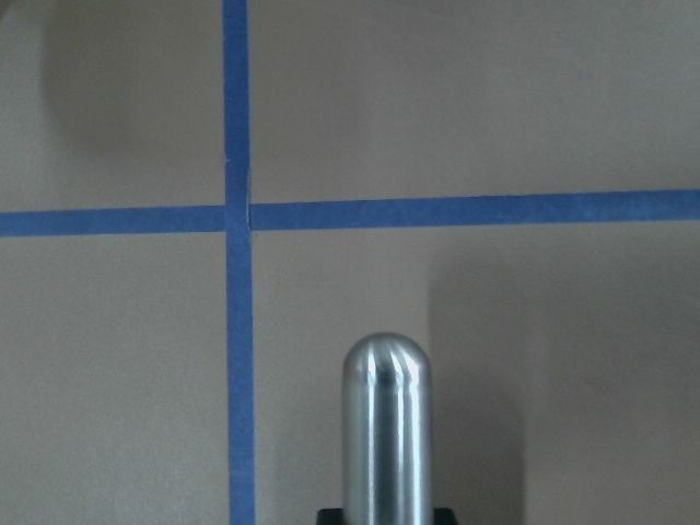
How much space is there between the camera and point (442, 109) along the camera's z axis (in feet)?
0.577

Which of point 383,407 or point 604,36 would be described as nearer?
point 383,407

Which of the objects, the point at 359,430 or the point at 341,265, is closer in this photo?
the point at 359,430

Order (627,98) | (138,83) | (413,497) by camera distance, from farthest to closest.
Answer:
(138,83), (627,98), (413,497)

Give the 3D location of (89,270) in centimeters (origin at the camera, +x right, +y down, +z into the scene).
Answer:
(-10.1, 0.2, 19.7)

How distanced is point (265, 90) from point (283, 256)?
0.201 feet

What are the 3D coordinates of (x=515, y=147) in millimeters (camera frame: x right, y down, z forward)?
(56, -40, 172)

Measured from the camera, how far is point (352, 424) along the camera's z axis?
148 mm

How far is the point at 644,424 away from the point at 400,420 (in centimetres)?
8.6

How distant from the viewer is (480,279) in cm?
17.4

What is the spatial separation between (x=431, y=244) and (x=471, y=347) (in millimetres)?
38

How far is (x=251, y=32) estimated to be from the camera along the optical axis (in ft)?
0.613

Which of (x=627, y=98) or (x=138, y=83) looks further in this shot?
(x=138, y=83)

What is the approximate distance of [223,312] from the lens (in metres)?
0.189

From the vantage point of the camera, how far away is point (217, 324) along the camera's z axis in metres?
0.189

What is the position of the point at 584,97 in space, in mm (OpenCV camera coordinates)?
(78, -56, 168)

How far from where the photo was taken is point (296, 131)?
0.604 feet

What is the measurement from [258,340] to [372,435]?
0.063 meters

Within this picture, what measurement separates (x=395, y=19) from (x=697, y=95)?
0.336 feet

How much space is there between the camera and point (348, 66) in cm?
18.1

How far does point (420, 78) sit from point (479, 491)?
0.144 m

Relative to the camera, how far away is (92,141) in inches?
7.76

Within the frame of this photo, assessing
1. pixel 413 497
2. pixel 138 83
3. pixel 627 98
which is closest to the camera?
pixel 413 497
